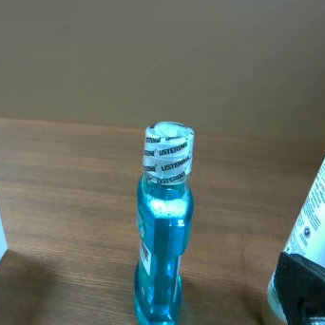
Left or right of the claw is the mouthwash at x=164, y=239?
Right

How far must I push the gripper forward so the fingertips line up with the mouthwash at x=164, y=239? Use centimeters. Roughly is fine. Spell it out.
Eight centimetres

